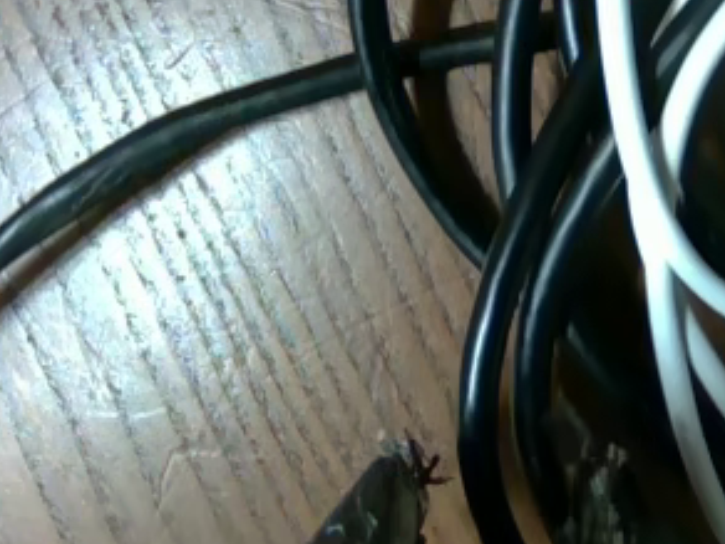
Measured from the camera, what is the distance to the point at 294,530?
0.396 feet

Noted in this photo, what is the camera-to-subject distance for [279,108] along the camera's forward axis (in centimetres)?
10.6

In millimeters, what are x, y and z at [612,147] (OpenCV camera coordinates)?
(28, -14, 87)

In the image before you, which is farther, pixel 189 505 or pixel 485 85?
pixel 189 505

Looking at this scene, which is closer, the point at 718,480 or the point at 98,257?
the point at 718,480

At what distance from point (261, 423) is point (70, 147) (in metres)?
0.05

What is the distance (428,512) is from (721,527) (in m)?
0.04

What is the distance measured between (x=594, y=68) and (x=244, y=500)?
0.257 ft

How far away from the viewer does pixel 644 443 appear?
4.03 inches

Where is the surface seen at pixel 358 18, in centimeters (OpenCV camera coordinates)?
(0.0, -3.0, 9.7)

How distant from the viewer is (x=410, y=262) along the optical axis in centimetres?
10.6

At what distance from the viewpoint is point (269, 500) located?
0.12 metres

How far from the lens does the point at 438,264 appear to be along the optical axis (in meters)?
0.10

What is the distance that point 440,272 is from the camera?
0.11 meters

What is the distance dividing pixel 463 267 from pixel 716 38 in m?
0.04

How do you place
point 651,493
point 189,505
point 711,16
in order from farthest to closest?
point 189,505 → point 651,493 → point 711,16

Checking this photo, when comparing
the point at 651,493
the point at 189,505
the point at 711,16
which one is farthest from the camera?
the point at 189,505

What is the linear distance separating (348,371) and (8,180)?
55mm

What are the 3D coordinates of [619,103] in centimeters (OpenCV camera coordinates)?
(2.8, -1.8, 8.3)

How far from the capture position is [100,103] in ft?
0.37

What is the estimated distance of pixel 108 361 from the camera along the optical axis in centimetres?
12.2

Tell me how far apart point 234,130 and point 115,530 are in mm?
64

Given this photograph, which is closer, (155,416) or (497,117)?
(497,117)
